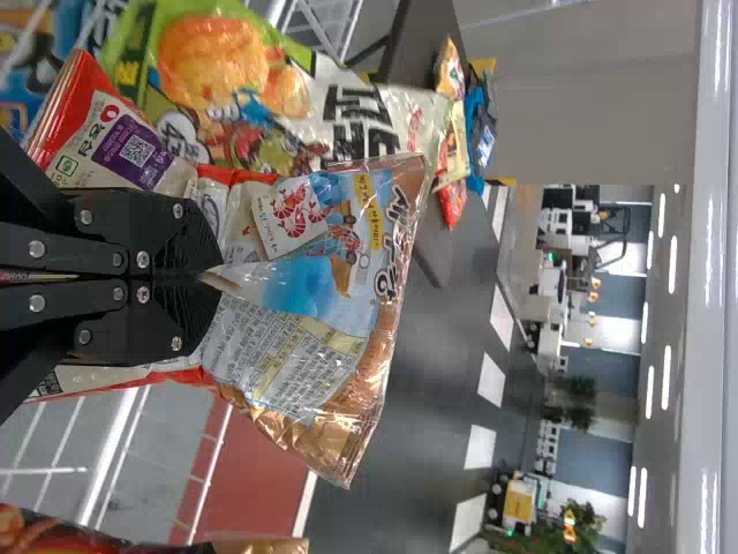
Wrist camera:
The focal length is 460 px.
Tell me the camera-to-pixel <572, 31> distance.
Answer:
About 157.8 centimeters.
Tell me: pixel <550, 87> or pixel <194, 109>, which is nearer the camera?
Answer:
Pixel <194, 109>.
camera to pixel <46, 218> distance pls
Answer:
About 9.9 centimeters.
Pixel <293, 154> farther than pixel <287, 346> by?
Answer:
About 14.0 centimeters.
